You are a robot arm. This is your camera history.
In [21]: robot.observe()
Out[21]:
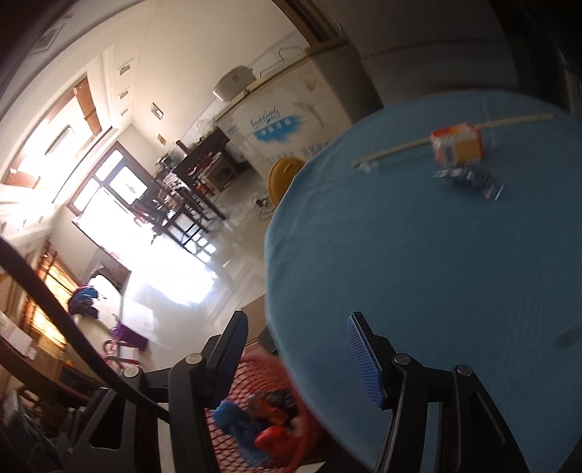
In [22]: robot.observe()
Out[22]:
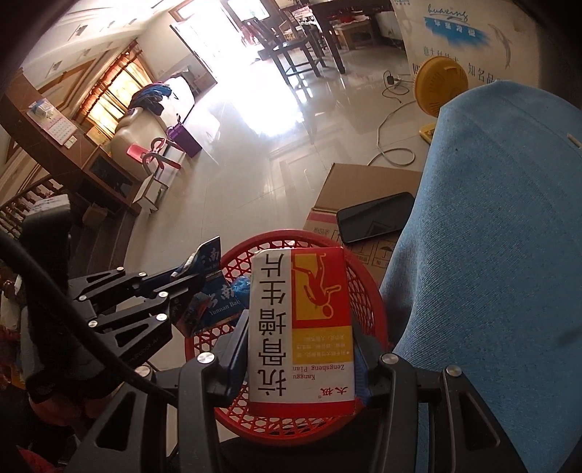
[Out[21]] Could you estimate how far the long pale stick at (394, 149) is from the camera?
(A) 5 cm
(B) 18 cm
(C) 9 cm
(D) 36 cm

(D) 36 cm

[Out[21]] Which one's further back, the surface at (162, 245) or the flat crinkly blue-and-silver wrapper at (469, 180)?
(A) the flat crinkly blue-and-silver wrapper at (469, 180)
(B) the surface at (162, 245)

(B) the surface at (162, 245)

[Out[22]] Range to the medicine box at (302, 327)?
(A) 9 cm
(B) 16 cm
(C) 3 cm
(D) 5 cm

(A) 9 cm

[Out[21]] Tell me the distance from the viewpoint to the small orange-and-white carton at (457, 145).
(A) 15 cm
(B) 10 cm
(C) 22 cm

(C) 22 cm

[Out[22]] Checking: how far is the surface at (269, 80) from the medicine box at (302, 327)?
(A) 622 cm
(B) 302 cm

(B) 302 cm

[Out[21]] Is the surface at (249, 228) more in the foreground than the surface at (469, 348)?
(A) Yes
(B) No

(B) No

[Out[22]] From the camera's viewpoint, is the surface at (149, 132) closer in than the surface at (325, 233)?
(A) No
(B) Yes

(A) No

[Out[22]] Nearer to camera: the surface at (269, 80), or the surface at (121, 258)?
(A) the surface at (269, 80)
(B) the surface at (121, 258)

(B) the surface at (121, 258)

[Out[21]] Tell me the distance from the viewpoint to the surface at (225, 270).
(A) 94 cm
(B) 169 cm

(B) 169 cm

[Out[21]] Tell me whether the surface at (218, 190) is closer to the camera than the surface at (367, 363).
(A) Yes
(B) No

(B) No

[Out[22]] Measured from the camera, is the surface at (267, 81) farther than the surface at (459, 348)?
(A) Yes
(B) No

(A) Yes

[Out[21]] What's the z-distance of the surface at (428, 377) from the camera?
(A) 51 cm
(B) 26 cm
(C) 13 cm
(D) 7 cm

(D) 7 cm

